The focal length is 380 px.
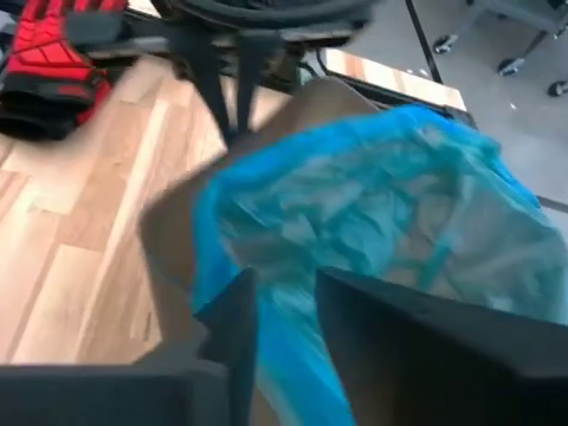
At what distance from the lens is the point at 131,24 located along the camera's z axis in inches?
8.78

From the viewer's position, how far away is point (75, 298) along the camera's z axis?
1.125 feet

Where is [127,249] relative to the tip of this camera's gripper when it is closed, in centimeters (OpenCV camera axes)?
(-16.5, 1.9, 27.9)

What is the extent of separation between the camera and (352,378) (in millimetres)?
74

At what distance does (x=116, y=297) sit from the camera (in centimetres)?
35.8

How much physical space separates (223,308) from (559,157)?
308.7 centimetres

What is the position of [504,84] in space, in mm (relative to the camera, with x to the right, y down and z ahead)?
(1603, -939, 2949)

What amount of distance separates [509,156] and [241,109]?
2566 mm

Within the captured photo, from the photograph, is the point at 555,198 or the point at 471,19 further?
the point at 471,19

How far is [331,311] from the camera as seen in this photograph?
85 millimetres

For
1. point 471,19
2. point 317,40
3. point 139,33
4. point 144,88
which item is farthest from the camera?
point 471,19

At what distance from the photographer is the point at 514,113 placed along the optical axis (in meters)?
2.743

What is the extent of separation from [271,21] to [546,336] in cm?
22.0

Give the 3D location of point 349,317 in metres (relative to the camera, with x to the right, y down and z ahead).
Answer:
(0.012, 0.020, 0.075)

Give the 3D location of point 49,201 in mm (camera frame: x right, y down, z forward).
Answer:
(-250, -12, 385)

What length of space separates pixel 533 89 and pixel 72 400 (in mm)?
3695

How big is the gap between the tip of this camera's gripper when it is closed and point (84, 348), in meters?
0.297

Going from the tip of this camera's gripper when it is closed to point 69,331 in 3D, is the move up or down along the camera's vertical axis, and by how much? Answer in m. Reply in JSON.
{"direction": "down", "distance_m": 0.088}

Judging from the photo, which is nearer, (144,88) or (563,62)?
(144,88)

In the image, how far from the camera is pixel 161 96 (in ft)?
1.738

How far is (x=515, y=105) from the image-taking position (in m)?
2.819

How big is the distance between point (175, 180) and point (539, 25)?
3.342 m

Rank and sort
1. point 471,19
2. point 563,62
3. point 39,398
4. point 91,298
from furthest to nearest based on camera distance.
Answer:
1. point 563,62
2. point 471,19
3. point 91,298
4. point 39,398

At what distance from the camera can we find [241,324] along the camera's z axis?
0.247ft

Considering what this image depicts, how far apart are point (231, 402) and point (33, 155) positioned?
1.467ft

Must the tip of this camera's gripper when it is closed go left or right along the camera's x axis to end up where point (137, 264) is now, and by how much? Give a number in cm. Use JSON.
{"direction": "left", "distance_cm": 15.2}

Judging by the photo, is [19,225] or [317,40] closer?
[317,40]
